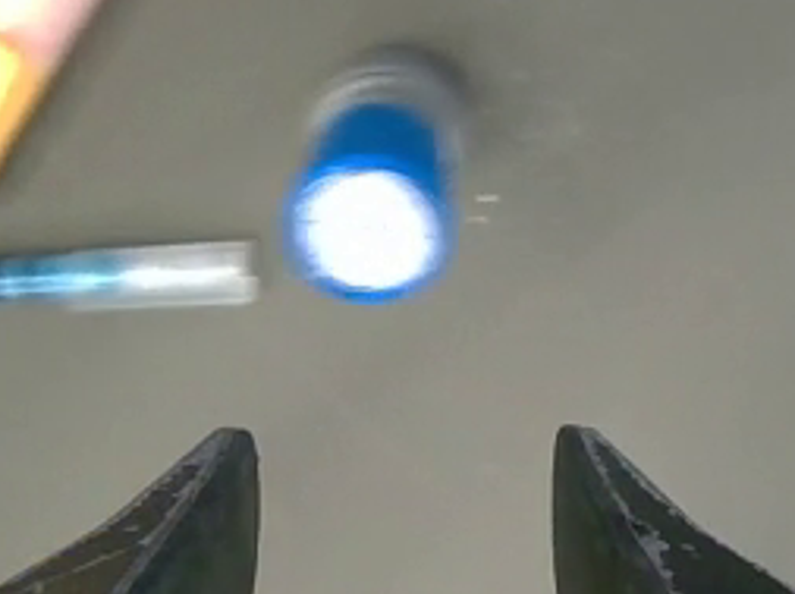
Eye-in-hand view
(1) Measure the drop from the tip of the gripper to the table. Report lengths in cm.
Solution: 13
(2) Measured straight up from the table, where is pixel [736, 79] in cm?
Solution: 0
